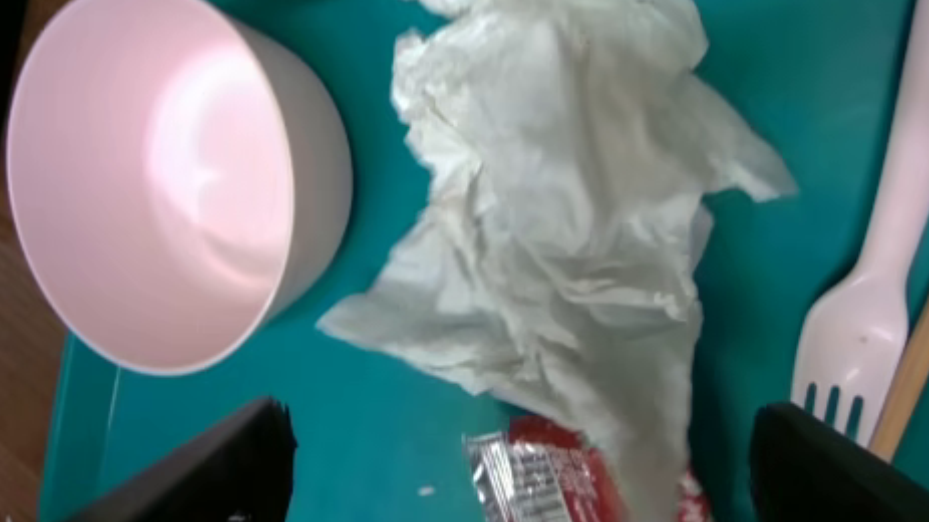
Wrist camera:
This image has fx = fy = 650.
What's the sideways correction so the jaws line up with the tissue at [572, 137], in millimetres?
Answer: right 11 mm
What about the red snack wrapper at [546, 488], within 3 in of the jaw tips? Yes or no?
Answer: no
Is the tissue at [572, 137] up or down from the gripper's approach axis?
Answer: up
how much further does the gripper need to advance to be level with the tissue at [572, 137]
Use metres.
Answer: 0.063 m
